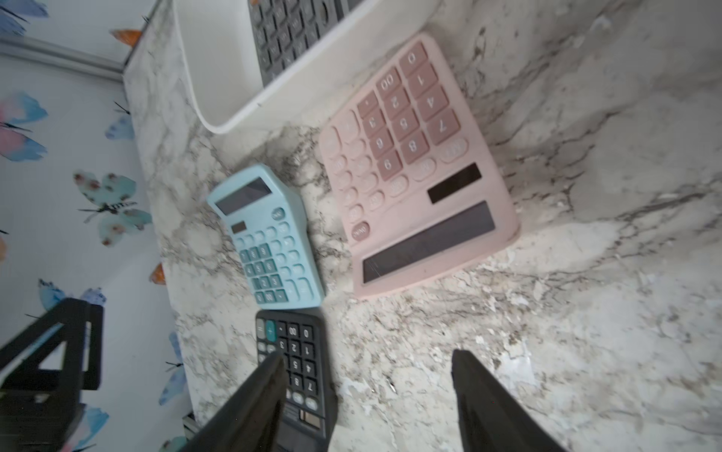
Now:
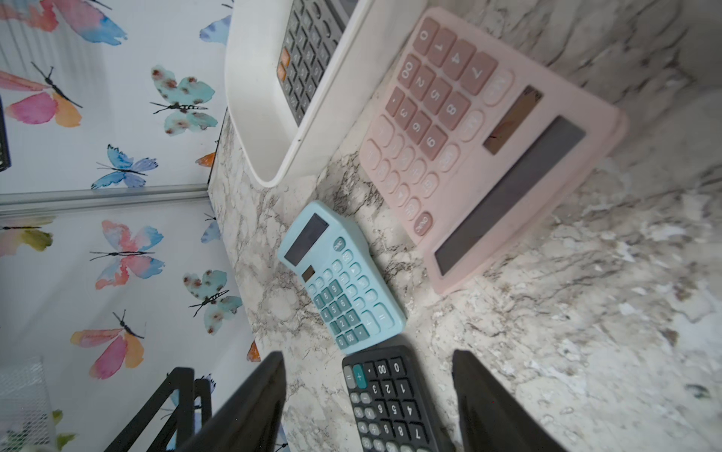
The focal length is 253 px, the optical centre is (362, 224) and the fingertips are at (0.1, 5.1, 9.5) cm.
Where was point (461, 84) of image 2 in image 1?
[427, 127]
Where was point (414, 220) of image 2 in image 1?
[354, 224]
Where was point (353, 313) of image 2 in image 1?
[277, 278]
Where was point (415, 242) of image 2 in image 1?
[350, 241]
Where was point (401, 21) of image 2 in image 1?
[396, 31]
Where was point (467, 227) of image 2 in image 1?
[395, 252]
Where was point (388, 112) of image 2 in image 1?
[358, 111]
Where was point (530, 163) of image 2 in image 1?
[454, 227]
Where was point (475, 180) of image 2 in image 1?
[412, 217]
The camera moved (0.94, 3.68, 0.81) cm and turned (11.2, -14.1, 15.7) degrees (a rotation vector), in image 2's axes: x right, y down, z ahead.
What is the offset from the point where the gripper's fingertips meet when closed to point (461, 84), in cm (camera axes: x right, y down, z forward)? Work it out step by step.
In image 1: (427, 127)
Lens distortion: small
Without the rotation = (427, 127) rotated by (-11.2, 14.1, -15.7) degrees = (468, 152)
Shift in y = 152 - 84 = 68 px
Pixels from centre = 152 - 224 = -72 px
Depth = (focal length * move down - pixels from centre * move ahead) / shift = (253 * 3.68 - (-72) * 0.81) / 68 = (931.04 - (-58.32)) / 68 = 989.36 / 68 = 14.5 cm
Right of the camera ≈ 5.6 cm
Down from the camera ≈ -7.5 cm
Offset = (right, down, depth) - fingertips = (5.6, -7.5, 14.5) - (0.1, 5.1, 9.5) = (5.5, -12.6, 5.0) cm
Would closing now pinch that exact spot? no
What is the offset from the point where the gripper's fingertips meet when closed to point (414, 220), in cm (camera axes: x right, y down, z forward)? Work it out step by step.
In image 1: (354, 224)
Lens distortion: small
Without the rotation = (354, 224) rotated by (-11.2, 14.1, -15.7) degrees = (424, 268)
Shift in y = 268 - 220 = 48 px
Pixels from centre = 268 - 224 = 44 px
Depth = (focal length * move down - pixels from centre * move ahead) / shift = (253 * 3.68 - 44 * 0.81) / 48 = (931.04 - 35.64) / 48 = 895.4 / 48 = 18.7 cm
Right of the camera = (x - centre x) * depth / focal length = (414 - 362) * 18.7 / 253 = 3.8 cm
Down from the camera = (y - centre y) * depth / focal length = (220 - 224) * 18.7 / 253 = -0.3 cm
Offset = (right, down, depth) - fingertips = (3.8, -0.3, 18.7) - (0.1, 5.1, 9.5) = (3.7, -5.4, 9.2) cm
Would closing now pinch that exact spot? no
